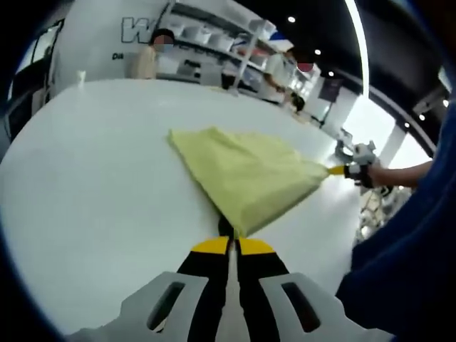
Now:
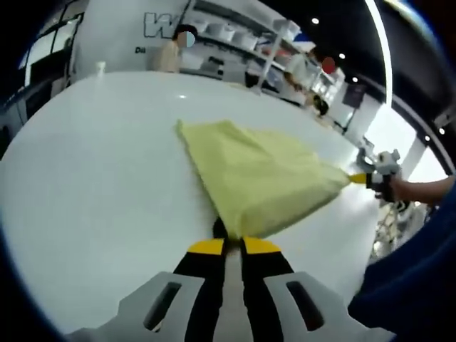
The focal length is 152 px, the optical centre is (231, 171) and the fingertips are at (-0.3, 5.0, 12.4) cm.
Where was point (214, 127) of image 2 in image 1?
[205, 135]
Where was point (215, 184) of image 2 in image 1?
[215, 189]
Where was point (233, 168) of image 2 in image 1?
[228, 173]
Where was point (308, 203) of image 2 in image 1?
[292, 197]
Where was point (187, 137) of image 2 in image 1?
[179, 146]
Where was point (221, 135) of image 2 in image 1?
[212, 142]
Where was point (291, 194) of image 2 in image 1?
[278, 191]
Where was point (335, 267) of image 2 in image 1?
[322, 254]
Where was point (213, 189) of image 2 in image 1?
[213, 193]
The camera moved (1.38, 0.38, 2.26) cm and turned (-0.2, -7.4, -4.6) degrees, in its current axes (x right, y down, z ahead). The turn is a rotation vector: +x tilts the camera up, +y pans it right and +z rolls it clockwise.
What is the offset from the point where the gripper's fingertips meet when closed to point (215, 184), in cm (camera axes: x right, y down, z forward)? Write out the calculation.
In image 1: (215, 189)
Lens distortion: too large to triangulate
Depth by eye ≈ 17.0 cm
Right of the camera = (x − centre x) × depth ÷ focal length = (215 − 231) × 17.0 ÷ 152 = -1.8 cm
Down from the camera = (y − centre y) × depth ÷ focal length = (184 − 171) × 17.0 ÷ 152 = 1.5 cm
Offset = (right, down, depth) − fingertips = (-1.8, 1.5, 17.0) − (-0.3, 5.0, 12.4) = (-1.5, -3.5, 4.6) cm
Would the fingertips close on that exact spot? no
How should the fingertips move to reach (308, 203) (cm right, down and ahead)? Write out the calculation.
In image 1: (292, 197)
Lens distortion: too large to triangulate
Depth by eye ≈ 19.9 cm
Right of the camera ≈ 11.2 cm
Down from the camera ≈ 4.7 cm
Offset = (right, down, depth) − fingertips = (11.2, 4.7, 19.9) − (-0.3, 5.0, 12.4) = (11.5, -0.3, 7.5) cm
Would the fingertips close on that exact spot? no
